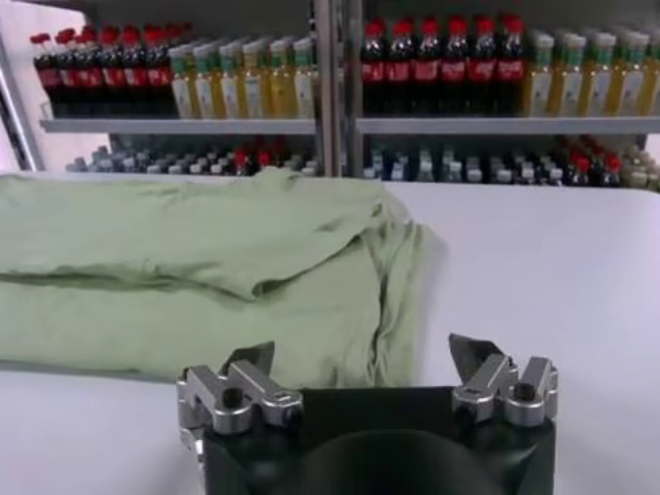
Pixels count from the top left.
[request] Can you see the shirt? (Y/N)
[reply] Y.
[request] the depth at the spot at (x=432, y=84)?
[reply] 1.16 m.
